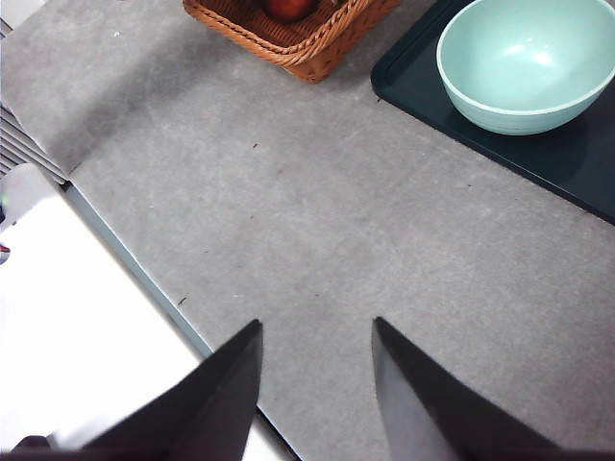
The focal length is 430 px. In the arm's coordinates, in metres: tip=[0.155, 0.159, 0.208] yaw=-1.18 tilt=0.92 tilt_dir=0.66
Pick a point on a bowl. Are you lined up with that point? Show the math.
Bowl: pixel (524, 64)
Going straight down, the gripper lands at: (408, 412)
Offset right in the picture ≈ 0.121 m
Offset up in the picture ≈ 0.262 m
Picture right, in the arm's axes = (cos(yaw), sin(yaw)) = (cos(-1.18), sin(-1.18)) = (0.381, -0.925)
Picture up, in the arm's axes = (-sin(yaw), cos(yaw)) = (0.925, 0.381)
Move = offset right × picture right + offset up × picture up = 0.121 × (0.381, -0.925) + 0.262 × (0.925, 0.381) = (0.288, -0.012) m
New position = tip + move = (0.155, 0.159) + (0.288, -0.012) = (0.443, 0.147) m
Distance to move = √(0.288² + (-0.012)²) = 0.288 m
Lined up (within 0.02 m)? 0.288 ≥ 0.02, so no
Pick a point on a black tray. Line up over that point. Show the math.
Black tray: pixel (569, 158)
Going straight down, the gripper lands at: (408, 412)
Offset right in the picture ≈ 0.133 m
Offset up in the picture ≈ 0.167 m
Picture right, in the arm's axes = (cos(yaw), sin(yaw)) = (cos(-1.18), sin(-1.18)) = (0.381, -0.925)
Picture up, in the arm's axes = (-sin(yaw), cos(yaw)) = (0.925, 0.381)
Move = offset right × picture right + offset up × picture up = 0.133 × (0.381, -0.925) + 0.167 × (0.925, 0.381) = (0.205, -0.059) m
New position = tip + move = (0.155, 0.159) + (0.205, -0.059) = (0.360, 0.100) m
Distance to move = √(0.205² + (-0.059)²) = 0.213 m
Lined up before the move (within 0.02 m)? 0.213 ≥ 0.02, so no
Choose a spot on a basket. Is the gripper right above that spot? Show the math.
Basket: pixel (308, 47)
Going straight down, the gripper lands at: (408, 412)
Offset right in the picture ≈ -0.045 m
Offset up in the picture ≈ 0.269 m
Picture right, in the arm's axes = (cos(yaw), sin(yaw)) = (cos(-1.18), sin(-1.18)) = (0.381, -0.925)
Picture up, in the arm's axes = (-sin(yaw), cos(yaw)) = (0.925, 0.381)
Move = offset right × picture right + offset up × picture up = -0.045 × (0.381, -0.925) + 0.269 × (0.925, 0.381) = (0.232, 0.144) m
New position = tip + move = (0.155, 0.159) + (0.232, 0.144) = (0.387, 0.303) m
Distance to move = √(0.232² + 0.144²) = 0.273 m
Lined up (within 0.02 m)? 0.273 ≥ 0.02, so no
